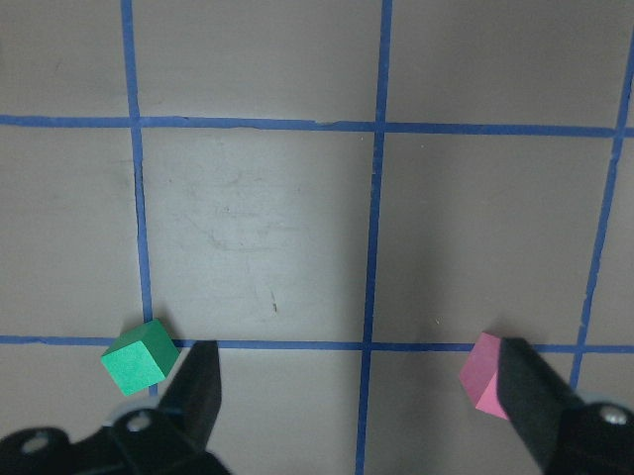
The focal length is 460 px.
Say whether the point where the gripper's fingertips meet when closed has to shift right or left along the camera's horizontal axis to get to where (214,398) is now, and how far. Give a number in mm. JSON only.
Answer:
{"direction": "left", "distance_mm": 44}

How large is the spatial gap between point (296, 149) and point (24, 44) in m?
0.27

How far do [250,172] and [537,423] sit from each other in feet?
1.27

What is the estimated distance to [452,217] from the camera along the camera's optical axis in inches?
18.92

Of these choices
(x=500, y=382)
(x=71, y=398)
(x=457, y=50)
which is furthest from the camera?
(x=71, y=398)

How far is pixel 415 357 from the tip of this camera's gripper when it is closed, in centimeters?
38.6

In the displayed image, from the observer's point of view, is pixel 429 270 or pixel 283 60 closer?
pixel 283 60

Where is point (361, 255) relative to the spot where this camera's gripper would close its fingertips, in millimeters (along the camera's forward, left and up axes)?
(330, -27, 18)

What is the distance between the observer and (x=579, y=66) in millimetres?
444

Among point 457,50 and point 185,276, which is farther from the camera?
point 185,276

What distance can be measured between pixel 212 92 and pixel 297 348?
0.28m

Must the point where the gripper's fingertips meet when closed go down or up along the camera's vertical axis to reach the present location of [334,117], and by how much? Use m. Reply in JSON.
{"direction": "up", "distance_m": 0.155}

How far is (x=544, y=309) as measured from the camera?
0.51 metres

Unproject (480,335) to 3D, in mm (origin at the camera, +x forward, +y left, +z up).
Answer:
(513, -173, -111)

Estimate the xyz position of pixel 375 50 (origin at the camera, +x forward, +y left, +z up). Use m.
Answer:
(0.438, -0.048, 0.175)

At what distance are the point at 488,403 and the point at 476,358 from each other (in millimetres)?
52

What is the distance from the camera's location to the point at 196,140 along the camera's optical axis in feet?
1.50

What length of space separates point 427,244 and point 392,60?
188 millimetres

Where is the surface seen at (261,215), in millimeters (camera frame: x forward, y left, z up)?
(477, 66, 21)

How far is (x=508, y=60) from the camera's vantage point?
0.44 metres

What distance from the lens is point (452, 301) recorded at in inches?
19.87

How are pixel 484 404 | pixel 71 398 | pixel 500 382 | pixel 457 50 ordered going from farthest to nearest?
pixel 71 398 → pixel 484 404 → pixel 457 50 → pixel 500 382

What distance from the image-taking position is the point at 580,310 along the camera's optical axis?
509 mm

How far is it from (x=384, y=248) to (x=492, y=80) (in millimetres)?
196

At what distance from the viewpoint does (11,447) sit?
9.1cm

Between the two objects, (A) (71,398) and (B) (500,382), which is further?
(A) (71,398)

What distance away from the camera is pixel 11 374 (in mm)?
518
